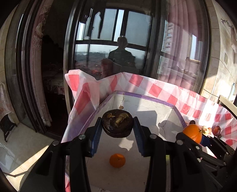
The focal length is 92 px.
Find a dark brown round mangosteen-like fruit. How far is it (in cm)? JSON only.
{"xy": [118, 123], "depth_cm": 10.4}
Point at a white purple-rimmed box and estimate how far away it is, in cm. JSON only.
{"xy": [148, 98], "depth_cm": 33.3}
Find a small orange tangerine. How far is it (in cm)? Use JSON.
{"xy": [117, 160], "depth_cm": 18.8}
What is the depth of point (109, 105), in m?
0.309
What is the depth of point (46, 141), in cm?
73.4
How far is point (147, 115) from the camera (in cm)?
35.6
